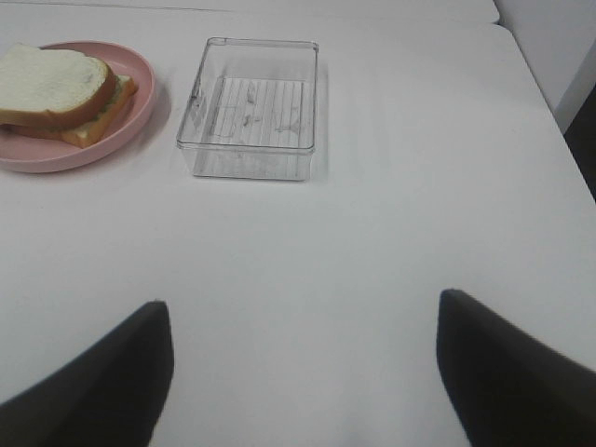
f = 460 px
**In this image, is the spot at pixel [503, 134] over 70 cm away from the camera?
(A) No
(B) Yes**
(A) No

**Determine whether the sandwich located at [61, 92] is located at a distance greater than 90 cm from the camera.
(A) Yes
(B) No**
(B) No

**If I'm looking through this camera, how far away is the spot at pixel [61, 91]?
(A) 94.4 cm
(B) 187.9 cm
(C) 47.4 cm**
(C) 47.4 cm

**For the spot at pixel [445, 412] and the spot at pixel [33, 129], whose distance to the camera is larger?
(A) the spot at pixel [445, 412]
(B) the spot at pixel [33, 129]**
(B) the spot at pixel [33, 129]

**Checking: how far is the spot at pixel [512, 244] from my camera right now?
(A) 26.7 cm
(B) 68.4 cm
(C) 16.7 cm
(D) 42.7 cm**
(D) 42.7 cm

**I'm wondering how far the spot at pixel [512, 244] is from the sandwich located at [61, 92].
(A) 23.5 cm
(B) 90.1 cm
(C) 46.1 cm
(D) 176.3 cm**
(C) 46.1 cm

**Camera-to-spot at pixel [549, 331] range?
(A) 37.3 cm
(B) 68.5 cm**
(A) 37.3 cm

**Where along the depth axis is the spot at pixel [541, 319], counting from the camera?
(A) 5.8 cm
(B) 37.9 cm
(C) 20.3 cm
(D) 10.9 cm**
(B) 37.9 cm

